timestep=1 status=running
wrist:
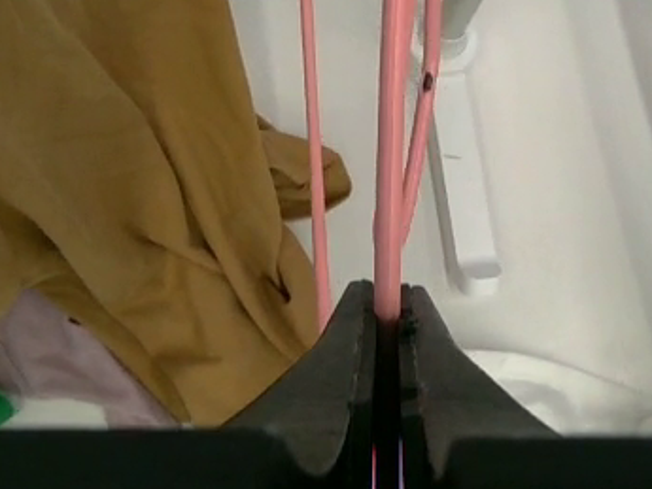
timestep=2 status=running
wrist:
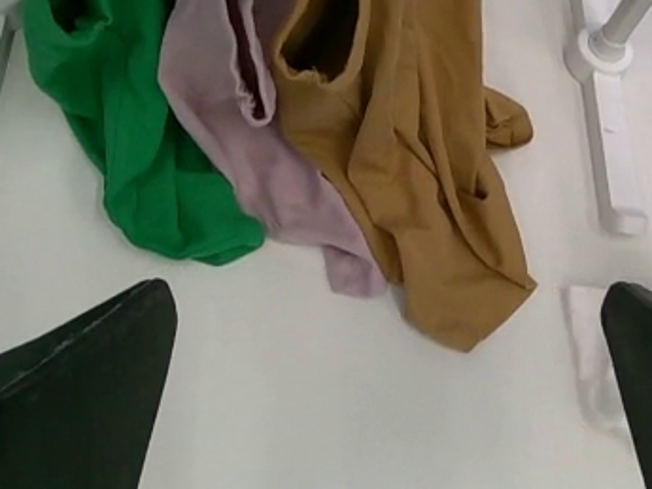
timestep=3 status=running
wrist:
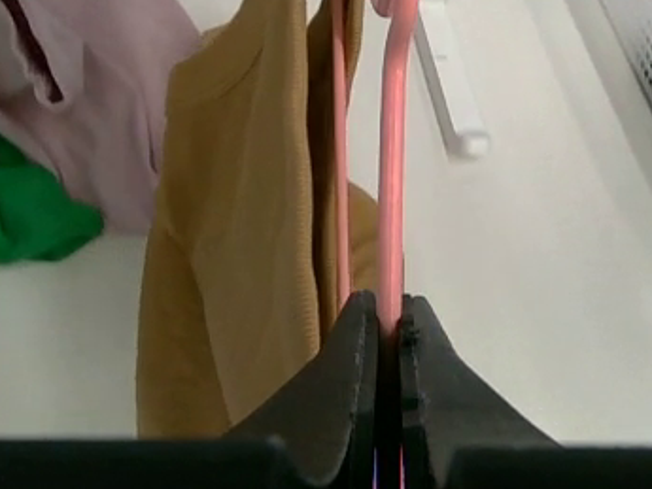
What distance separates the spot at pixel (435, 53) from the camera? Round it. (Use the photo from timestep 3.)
~25 in

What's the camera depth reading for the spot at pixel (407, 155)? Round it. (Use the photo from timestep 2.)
~22 in

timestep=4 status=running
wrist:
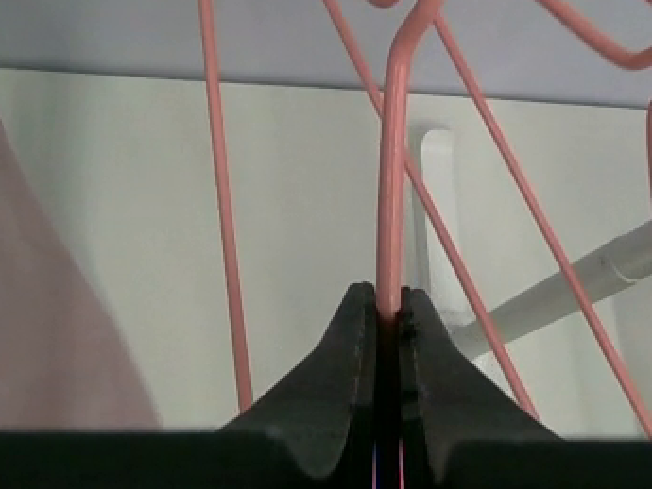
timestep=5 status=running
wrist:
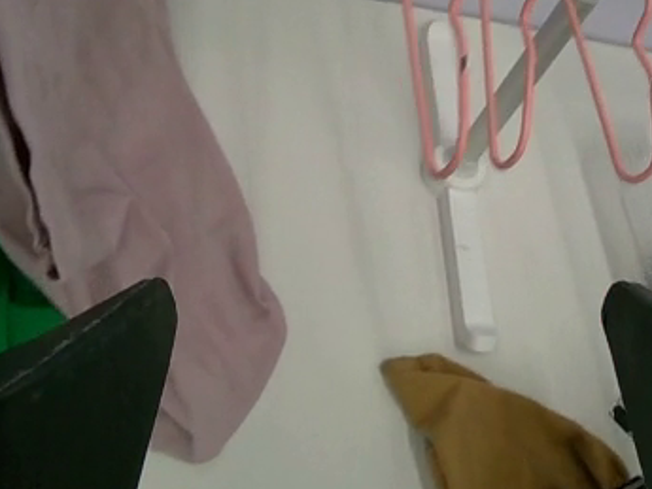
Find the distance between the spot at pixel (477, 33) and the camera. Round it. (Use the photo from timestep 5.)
~32 in

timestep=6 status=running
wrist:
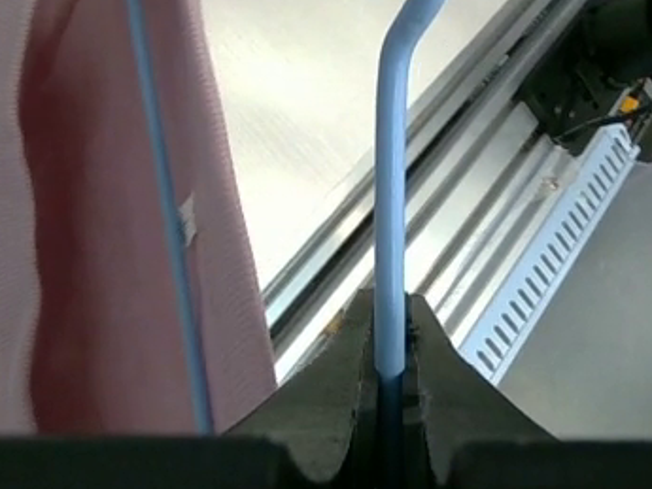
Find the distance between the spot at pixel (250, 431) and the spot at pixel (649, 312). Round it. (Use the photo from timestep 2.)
~16 in

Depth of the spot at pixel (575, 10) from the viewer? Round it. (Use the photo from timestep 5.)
~20 in

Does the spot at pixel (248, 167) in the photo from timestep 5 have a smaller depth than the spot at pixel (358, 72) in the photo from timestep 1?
no

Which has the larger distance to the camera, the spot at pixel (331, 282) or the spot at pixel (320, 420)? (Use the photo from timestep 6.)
the spot at pixel (331, 282)

